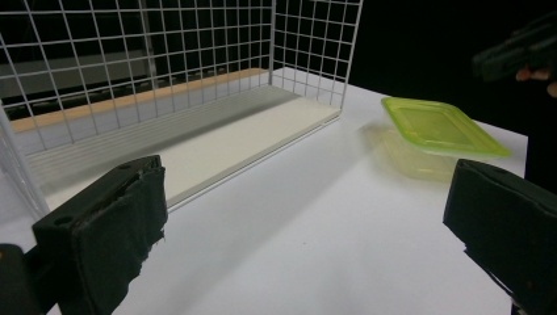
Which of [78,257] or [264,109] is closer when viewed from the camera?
[78,257]

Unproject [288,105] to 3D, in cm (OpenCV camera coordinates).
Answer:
(1.6, -8.4, 45.8)

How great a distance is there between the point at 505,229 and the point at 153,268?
0.695 ft

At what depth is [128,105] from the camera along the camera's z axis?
1.402 ft

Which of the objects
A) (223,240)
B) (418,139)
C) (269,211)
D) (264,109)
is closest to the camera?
(223,240)

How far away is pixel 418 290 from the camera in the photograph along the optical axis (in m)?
0.207

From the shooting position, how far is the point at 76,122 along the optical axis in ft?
1.208

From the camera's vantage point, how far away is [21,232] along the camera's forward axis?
8.97 inches

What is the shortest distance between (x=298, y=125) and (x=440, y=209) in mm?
202

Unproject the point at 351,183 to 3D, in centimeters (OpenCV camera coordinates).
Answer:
(8.1, 2.8, 31.7)

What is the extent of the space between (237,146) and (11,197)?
0.217 metres

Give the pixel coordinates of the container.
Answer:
(440, 127)

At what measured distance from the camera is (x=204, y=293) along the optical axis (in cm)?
19.4

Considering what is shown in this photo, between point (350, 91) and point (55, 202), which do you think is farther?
point (350, 91)

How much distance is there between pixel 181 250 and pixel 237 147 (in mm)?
144

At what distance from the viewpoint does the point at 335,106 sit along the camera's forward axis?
46.4 centimetres

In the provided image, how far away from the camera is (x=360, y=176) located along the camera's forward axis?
330 millimetres

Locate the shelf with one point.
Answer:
(197, 72)

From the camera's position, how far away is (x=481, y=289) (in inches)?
8.34
